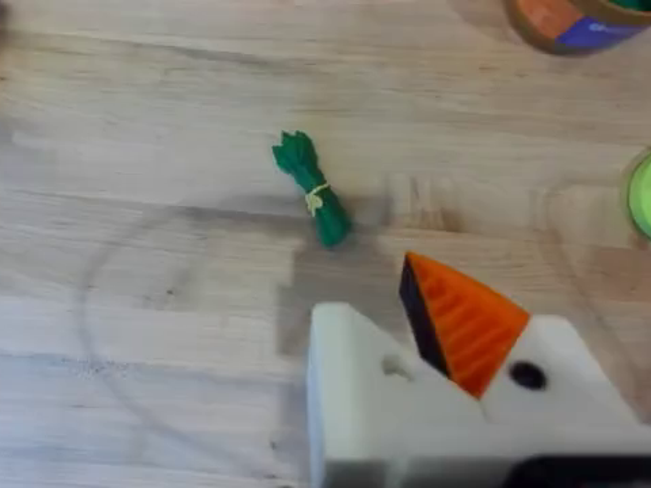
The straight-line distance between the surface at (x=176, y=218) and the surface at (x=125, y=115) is 10.0 cm.
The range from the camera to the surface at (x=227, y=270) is 42.4 cm.
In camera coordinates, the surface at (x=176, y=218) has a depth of 42.0 cm.
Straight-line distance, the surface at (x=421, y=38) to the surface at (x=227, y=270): 26.4 cm.
